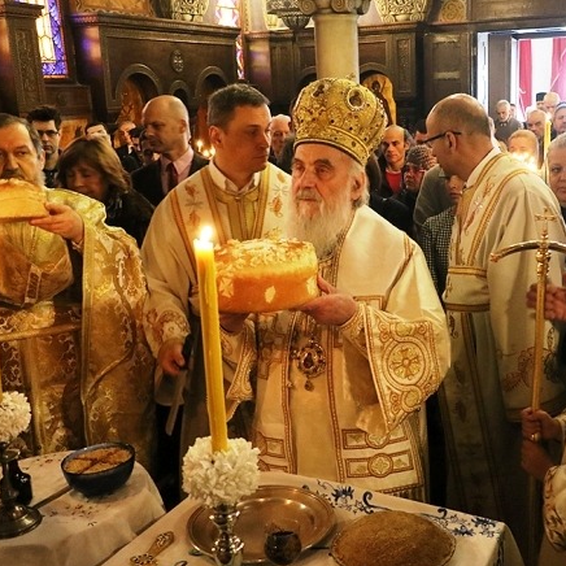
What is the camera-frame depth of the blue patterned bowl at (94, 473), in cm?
221.9
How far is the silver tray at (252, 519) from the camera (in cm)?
194.2
